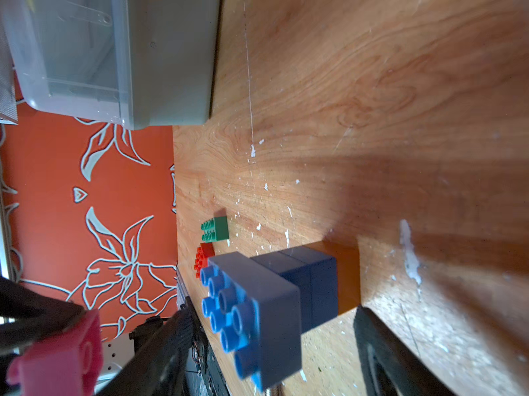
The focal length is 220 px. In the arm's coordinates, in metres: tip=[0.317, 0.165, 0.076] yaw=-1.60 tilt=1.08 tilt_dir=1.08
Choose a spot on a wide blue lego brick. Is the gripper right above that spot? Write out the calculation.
Wide blue lego brick: at (251, 304)
Going straight down, the gripper lands at: (274, 320)
Offset right in the image ≈ 0.005 m (measured parallel to the ground, though from here the point appears left of the landing spot)
Offset up in the image ≈ 0.013 m
Image right, in the arm's axes = (cos(yaw), sin(yaw)) = (cos(-1.60), sin(-1.60)) = (-0.029, -1.000)
Image up, in the arm's axes = (-sin(yaw), cos(yaw)) = (1.000, -0.029)
Move = offset right · image right + offset up · image up = 0.005 · (-0.029, -1.000) + 0.013 · (1.000, -0.029) = (0.013, -0.005) m
Target = tip + move = (0.317, 0.165) + (0.013, -0.005) = (0.330, 0.160) m
Length of the move = √(0.013² + (-0.005)²) = 0.014 m
Lined up (within 0.02 m)? 0.014 < 0.02, so yes
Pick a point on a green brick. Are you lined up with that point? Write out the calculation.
Green brick: at (214, 228)
Going straight down, the gripper lands at: (274, 320)
Offset right in the image ≈ -0.236 m
Offset up in the image ≈ -0.009 m (measured parallel to the ground, though from here the point appears above the landing spot)
Image right, in the arm's axes = (cos(yaw), sin(yaw)) = (cos(-1.60), sin(-1.60)) = (-0.029, -1.000)
Image up, in the arm's axes = (-sin(yaw), cos(yaw)) = (1.000, -0.029)
Move = offset right · image right + offset up · image up = -0.236 · (-0.029, -1.000) + (-0.009) · (1.000, -0.029) = (-0.002, 0.236) m
Target = tip + move = (0.317, 0.165) + (-0.002, 0.236) = (0.315, 0.401) m
Length of the move = √((-0.002)² + 0.236²) = 0.236 m
Lined up (within 0.02 m)? 0.236 ≥ 0.02, so no
